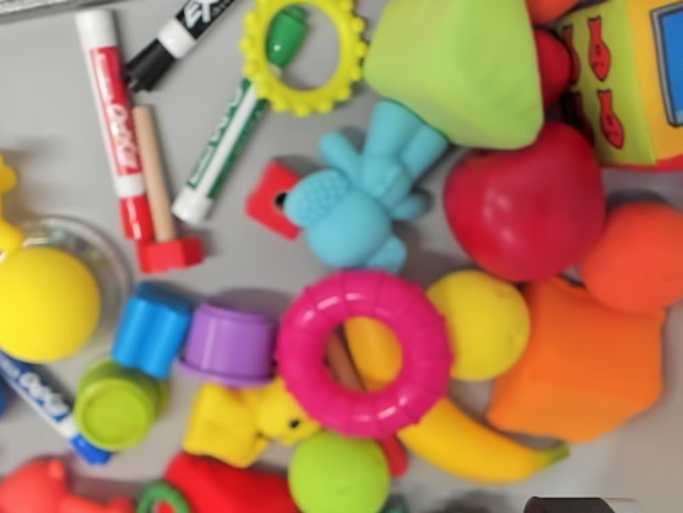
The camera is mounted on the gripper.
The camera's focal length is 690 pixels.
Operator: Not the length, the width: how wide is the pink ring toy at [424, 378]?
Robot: ~88 millimetres
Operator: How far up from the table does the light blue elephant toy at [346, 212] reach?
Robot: ~41 millimetres
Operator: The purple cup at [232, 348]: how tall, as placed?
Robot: ~46 millimetres
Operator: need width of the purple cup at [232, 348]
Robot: ~50 millimetres
